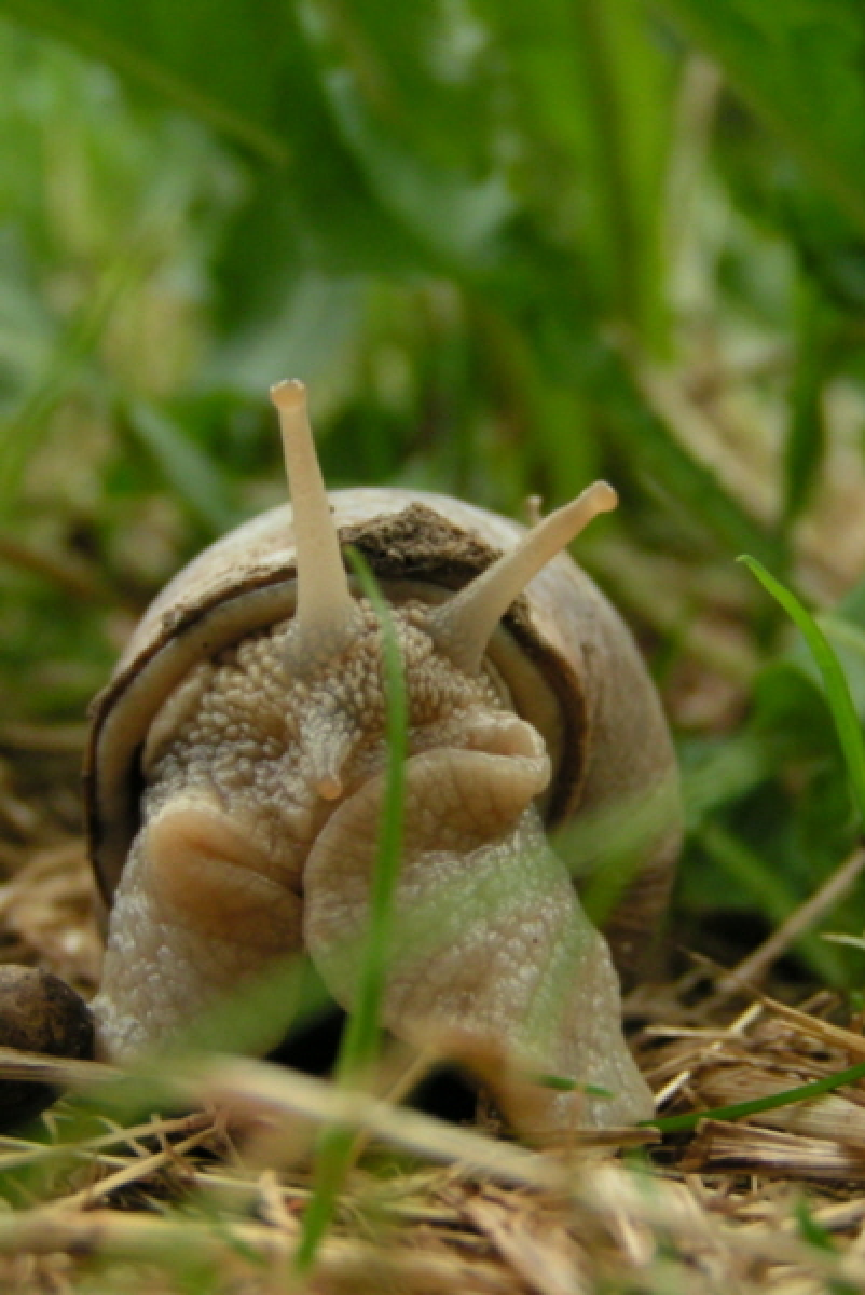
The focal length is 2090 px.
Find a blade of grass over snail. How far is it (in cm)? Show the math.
Position in the image: (374, 944)
Endpoints: (309, 1268), (361, 555)
Size in pixels = √((361 − 309)² + (1268 − 555)²) = 715 px
Physical size ≈ 4.1 cm
Depth = focal length × physical size / size in pixels = 2090 × 4.1 / 715 = 12.0 cm
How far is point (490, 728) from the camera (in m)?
0.152
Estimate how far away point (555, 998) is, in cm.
14.8
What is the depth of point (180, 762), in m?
0.158
